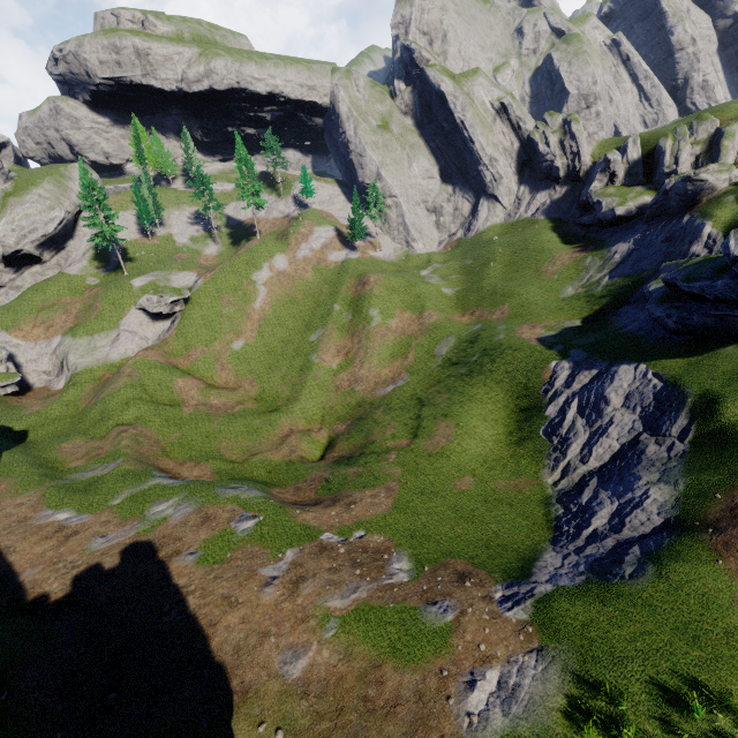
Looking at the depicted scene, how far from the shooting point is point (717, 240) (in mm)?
35656

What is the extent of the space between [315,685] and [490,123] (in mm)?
82575

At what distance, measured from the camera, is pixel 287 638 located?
56.3ft

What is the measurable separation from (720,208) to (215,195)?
81121 mm

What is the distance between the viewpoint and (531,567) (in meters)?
20.6

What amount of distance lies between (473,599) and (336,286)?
166 feet

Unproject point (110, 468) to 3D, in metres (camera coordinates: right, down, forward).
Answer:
(-22.33, 8.60, 31.83)

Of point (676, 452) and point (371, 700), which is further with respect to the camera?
point (676, 452)

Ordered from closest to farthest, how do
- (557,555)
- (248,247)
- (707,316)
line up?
1. (557,555)
2. (707,316)
3. (248,247)

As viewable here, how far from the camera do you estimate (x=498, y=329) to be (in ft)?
148

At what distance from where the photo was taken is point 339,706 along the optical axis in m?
14.6

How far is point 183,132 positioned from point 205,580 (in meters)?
82.9

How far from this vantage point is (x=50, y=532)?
24984 mm

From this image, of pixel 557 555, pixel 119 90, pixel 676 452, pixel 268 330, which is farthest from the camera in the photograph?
pixel 119 90

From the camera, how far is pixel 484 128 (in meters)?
67.4

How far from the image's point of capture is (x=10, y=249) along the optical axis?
57719mm

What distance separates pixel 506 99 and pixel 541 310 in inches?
1817

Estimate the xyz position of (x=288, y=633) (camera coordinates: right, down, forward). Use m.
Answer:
(-3.77, 12.45, 17.36)

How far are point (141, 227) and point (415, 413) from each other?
64.2 meters

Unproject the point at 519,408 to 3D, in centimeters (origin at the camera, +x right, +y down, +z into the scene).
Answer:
(1453, 384, 3562)

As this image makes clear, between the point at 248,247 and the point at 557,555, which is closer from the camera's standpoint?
the point at 557,555

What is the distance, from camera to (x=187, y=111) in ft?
240

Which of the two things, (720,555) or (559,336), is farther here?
(559,336)
